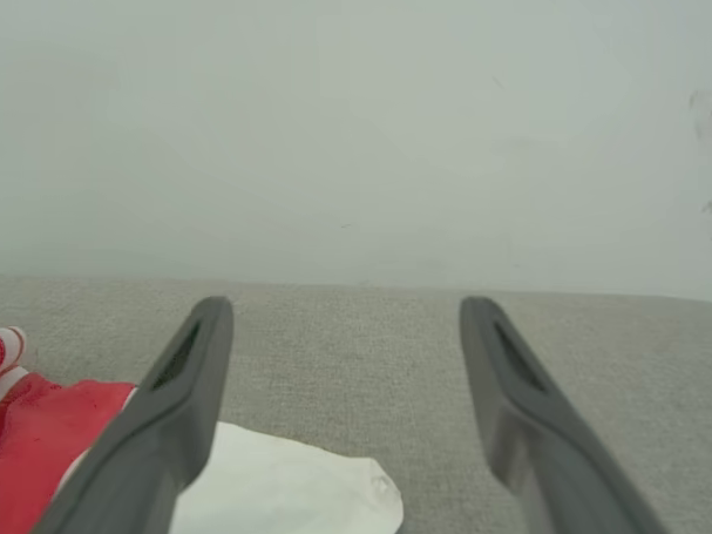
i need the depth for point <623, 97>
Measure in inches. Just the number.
20.5
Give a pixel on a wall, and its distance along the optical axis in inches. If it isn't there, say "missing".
<413, 41>, 19.8 inches
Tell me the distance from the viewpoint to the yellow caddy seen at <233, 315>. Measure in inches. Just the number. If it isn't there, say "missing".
missing
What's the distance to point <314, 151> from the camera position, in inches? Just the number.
21.5
